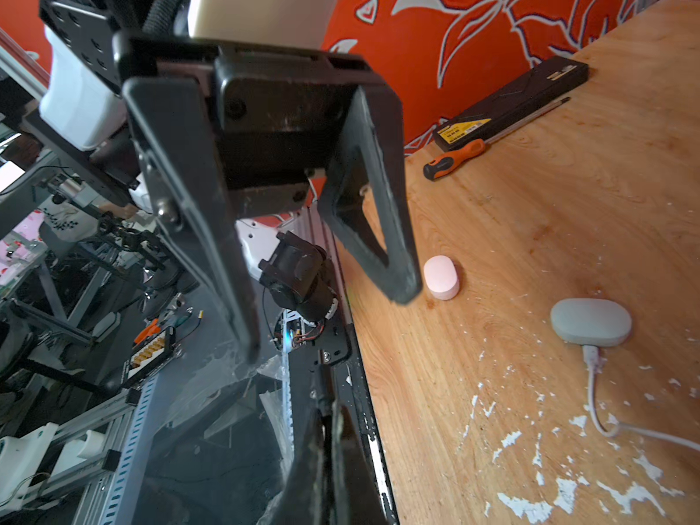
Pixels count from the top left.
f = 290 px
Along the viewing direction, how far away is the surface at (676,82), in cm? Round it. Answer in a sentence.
Along the camera's viewing axis, the surface at (676,82) is 46 centimetres out.
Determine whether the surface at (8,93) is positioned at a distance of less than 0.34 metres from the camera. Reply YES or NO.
NO
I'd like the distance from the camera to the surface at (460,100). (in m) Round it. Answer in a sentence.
The surface at (460,100) appears at a camera distance of 0.66 metres.
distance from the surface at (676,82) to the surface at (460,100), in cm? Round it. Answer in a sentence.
In the real scene, the surface at (676,82) and the surface at (460,100) are separated by 32 centimetres, point to point.
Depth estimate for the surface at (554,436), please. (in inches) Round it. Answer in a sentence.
Measured from the camera, the surface at (554,436) is 11 inches away.
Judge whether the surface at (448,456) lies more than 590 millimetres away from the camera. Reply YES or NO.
NO
